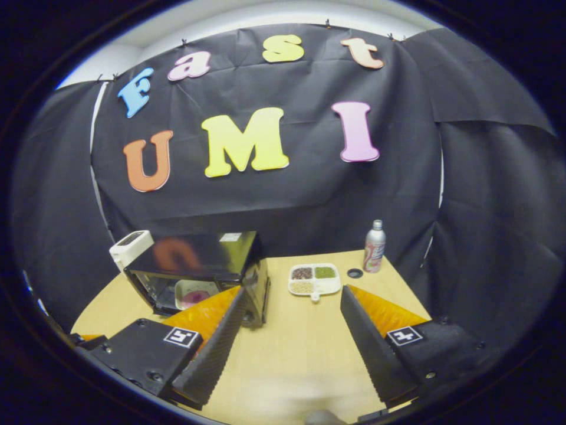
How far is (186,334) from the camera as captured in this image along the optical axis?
0.066m

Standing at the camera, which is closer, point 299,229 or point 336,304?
point 336,304

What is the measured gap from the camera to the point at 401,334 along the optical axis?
59 mm

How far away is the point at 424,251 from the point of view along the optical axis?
74.6 cm

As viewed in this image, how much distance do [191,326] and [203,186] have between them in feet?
2.373

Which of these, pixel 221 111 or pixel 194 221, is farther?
pixel 194 221

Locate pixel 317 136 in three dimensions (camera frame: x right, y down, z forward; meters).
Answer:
(0.129, -0.329, 0.656)

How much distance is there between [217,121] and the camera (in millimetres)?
657

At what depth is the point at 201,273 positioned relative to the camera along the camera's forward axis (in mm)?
337

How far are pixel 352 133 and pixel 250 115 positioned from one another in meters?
0.408

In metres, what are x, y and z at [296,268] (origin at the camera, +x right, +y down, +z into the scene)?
(0.043, 0.211, 0.602)

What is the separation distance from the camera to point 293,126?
0.653 metres

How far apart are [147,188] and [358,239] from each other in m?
0.999

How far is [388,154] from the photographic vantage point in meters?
0.645

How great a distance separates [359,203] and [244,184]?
465mm

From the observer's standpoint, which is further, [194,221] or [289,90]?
[194,221]

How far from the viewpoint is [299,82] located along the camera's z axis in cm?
59.7
